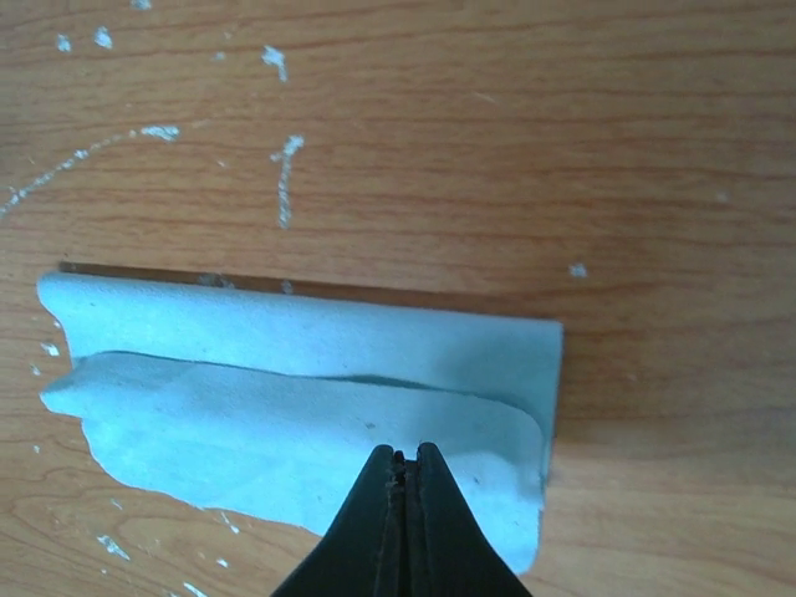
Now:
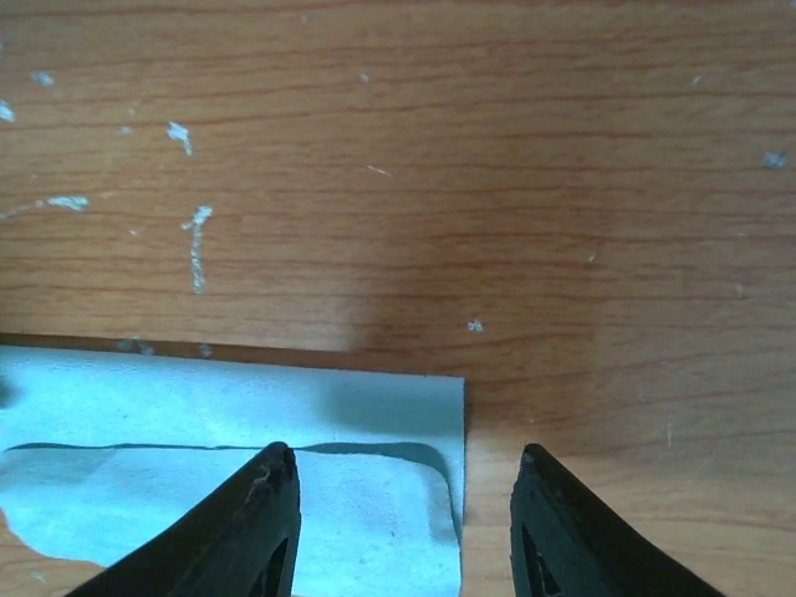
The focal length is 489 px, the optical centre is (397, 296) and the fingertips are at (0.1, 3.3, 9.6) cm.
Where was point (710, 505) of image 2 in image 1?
out of view
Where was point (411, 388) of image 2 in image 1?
[504, 333]
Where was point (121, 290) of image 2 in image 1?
[207, 223]
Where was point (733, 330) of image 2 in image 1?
out of view
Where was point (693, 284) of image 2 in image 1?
out of view
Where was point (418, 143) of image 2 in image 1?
[531, 66]
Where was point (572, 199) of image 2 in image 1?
[705, 129]
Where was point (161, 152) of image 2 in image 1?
[254, 78]
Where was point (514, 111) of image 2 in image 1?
[644, 28]
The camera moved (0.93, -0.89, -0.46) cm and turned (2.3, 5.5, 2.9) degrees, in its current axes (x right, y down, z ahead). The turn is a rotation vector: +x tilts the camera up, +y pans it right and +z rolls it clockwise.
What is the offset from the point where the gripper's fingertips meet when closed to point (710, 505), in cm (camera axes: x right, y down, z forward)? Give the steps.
Match in image 1: out of view, so can't triangulate
Estimated depth: about 10.0 cm
Right of the camera: about 6.5 cm
Down from the camera: about 4.4 cm
Offset = (right, down, depth) - fingertips = (6.5, 4.4, 10.0) - (0.1, 3.3, 9.6) = (6.4, 1.1, 0.4) cm
Between the fingers? no
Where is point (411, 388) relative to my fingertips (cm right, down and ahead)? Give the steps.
Match in image 1: (504, 333)
Lens distortion: small
Corrected for the turn = (504, 333) rotated by (-2.3, -5.5, -2.9) degrees = (458, 348)
Parallax in x = 458 - 411 = 47 px
Pixels from centre = 458 - 397 = 61 px
Depth = (focal length * move right - pixels from centre * move ahead) / parallax = (489 * 0.93 - 61 * (-0.46)) / 47 = (454.77 - (-28.06)) / 47 = 482.83 / 47 = 10.3 cm
Right of the camera = (x - centre x) * depth / focal length = (411 - 397) * 10.3 / 489 = 0.3 cm
Down from the camera = (y - centre y) * depth / focal length = (388 - 296) * 10.3 / 489 = 1.9 cm
Offset = (right, down, depth) - fingertips = (0.3, 1.9, 10.3) - (0.1, 3.3, 9.6) = (0.2, -1.4, 0.7) cm
Between the fingers? maybe
